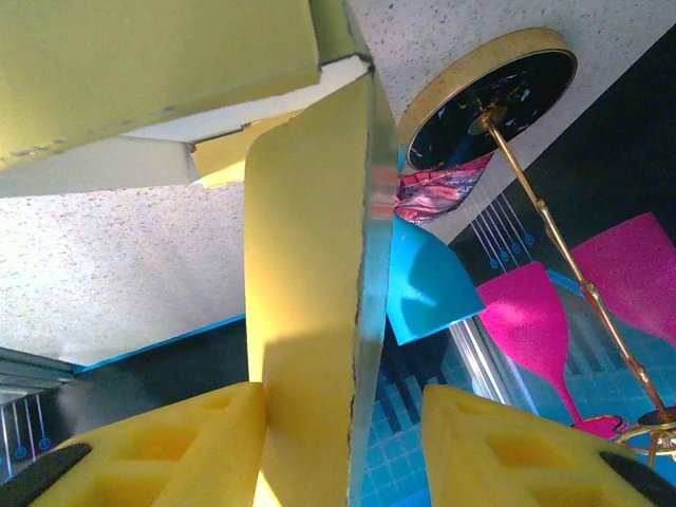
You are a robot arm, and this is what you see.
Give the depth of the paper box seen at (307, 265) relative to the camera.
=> 8.1 cm
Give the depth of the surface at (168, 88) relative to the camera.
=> 6.1 cm
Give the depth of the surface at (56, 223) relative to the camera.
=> 29.7 cm
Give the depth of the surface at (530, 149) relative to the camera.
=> 52.2 cm
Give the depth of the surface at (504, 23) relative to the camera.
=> 27.9 cm
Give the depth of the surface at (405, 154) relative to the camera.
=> 37.0 cm
